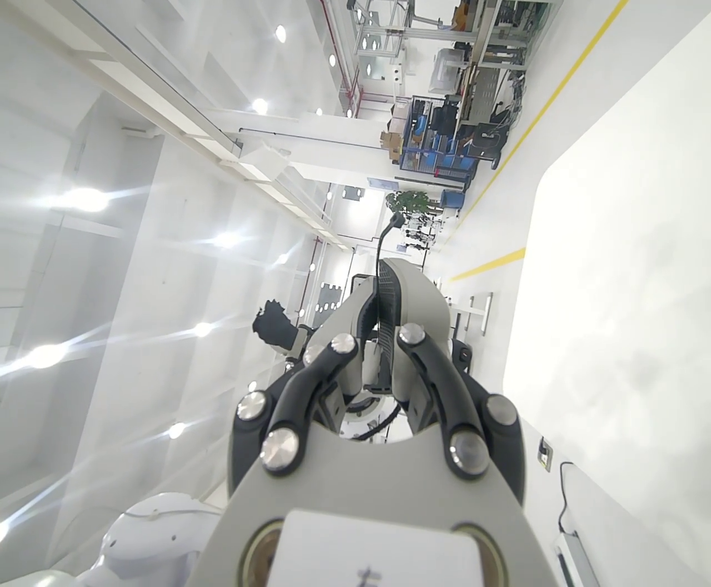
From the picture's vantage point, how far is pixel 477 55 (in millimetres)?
3282

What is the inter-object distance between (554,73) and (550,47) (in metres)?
0.482

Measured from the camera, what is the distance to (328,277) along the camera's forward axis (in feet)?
28.031

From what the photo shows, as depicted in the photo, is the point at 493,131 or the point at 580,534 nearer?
the point at 580,534

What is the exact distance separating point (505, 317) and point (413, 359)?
8.470 feet

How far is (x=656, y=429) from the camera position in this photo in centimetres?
26.0

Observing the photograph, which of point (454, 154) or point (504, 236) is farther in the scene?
point (454, 154)

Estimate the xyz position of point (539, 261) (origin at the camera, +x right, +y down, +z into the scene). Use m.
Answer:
(0.375, -0.030, 0.570)

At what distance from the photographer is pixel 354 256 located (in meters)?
8.424

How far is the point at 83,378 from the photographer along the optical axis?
3619mm

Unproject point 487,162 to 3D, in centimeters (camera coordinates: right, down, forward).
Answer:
(184.2, -186.9, 409.1)

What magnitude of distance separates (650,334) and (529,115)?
3.402m

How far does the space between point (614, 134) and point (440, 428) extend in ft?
1.939

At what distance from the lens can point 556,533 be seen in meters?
1.248

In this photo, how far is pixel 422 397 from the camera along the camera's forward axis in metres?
0.082

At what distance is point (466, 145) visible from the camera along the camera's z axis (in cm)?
400.8

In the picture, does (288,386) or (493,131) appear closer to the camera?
(288,386)
